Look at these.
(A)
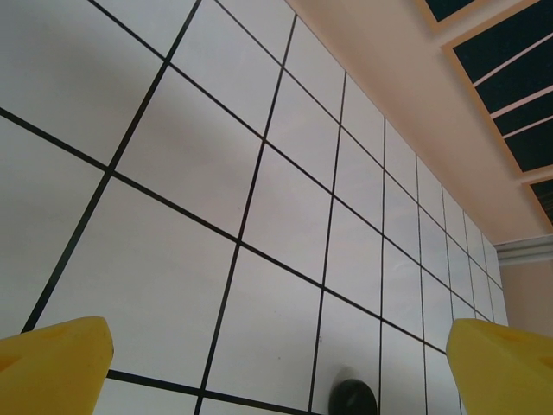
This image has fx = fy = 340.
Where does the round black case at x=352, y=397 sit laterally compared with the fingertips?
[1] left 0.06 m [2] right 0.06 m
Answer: 2
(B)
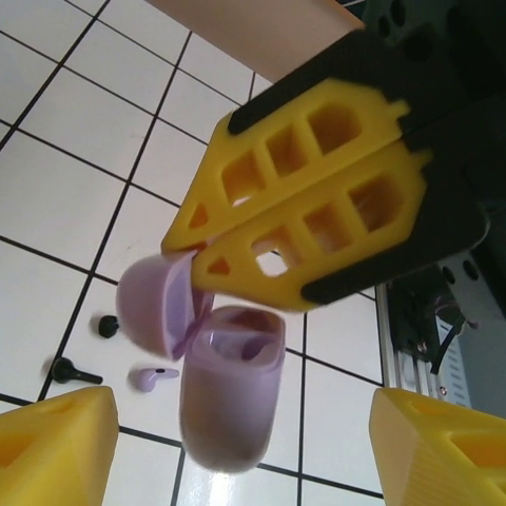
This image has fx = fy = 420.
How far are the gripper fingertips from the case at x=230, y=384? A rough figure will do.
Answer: 0.02 m
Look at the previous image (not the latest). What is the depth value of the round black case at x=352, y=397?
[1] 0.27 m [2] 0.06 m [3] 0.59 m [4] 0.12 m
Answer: 1
